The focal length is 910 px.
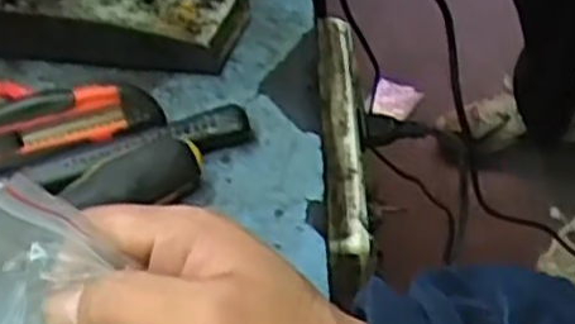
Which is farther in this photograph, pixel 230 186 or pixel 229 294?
pixel 230 186

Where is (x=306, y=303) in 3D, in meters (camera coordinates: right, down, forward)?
(0.007, 0.049, 0.315)

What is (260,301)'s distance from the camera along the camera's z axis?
0.304 m

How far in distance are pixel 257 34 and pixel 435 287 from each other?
288 mm

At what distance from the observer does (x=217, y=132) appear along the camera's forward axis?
1.600 feet

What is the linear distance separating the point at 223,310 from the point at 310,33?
0.317 meters

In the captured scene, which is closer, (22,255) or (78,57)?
(22,255)

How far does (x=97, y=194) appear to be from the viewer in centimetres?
44.6

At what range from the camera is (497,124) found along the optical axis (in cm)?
169.5

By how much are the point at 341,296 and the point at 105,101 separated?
168 mm

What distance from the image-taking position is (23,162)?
484 millimetres

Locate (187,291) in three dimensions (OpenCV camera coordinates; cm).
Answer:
(-3.2, 4.2, 29.8)

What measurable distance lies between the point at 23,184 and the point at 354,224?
0.748 ft

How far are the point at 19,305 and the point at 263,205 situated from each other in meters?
0.173

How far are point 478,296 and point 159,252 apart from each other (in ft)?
0.410

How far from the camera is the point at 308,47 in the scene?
57.8 centimetres

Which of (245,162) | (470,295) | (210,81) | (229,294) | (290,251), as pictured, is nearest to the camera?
(229,294)

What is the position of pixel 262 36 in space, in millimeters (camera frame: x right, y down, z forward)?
(-16, -81, 586)

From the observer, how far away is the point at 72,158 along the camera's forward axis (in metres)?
0.491

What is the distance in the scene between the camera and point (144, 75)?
56.8 cm

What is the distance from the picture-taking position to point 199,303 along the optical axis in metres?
0.295

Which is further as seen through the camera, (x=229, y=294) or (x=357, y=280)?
(x=357, y=280)

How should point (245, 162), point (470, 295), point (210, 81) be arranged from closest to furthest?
point (470, 295) → point (245, 162) → point (210, 81)
